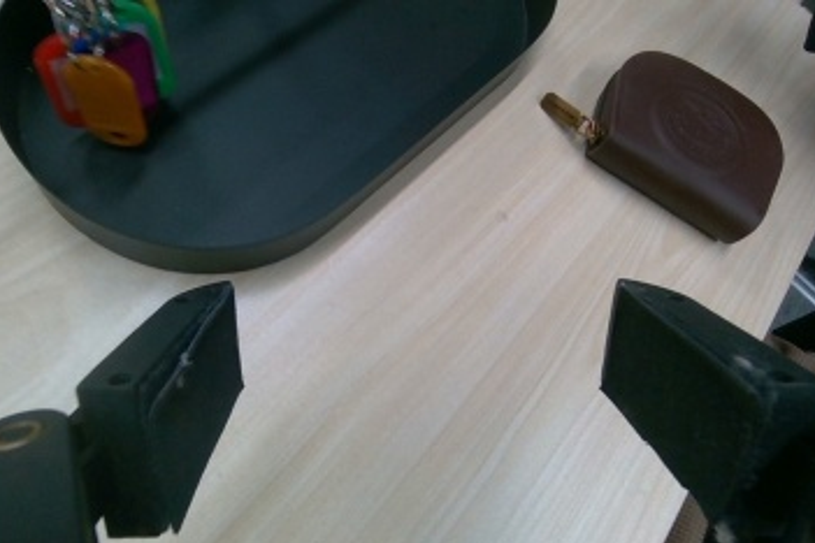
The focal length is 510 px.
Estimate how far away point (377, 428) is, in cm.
20.4
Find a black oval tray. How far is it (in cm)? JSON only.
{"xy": [265, 219], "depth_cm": 22.0}
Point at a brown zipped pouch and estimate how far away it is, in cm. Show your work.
Location: (695, 138)
Endpoints: (605, 88), (771, 195)
Apparent size = sqrt((771 - 605)^2 + (195 - 88)^2) = 197 px
Physical size: about 10.6 cm
Depth = focal length * physical size / apparent size = 510 * 10.6 / 197 = 27.4 cm
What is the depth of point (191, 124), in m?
0.223
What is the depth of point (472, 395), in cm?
21.9
